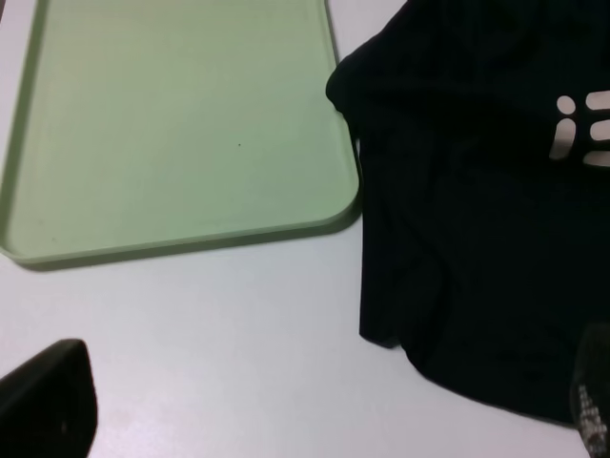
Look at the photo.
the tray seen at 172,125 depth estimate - 0.466 m
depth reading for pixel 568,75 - 0.435 m
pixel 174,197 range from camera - 0.430 m
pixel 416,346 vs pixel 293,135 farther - Pixel 293,135
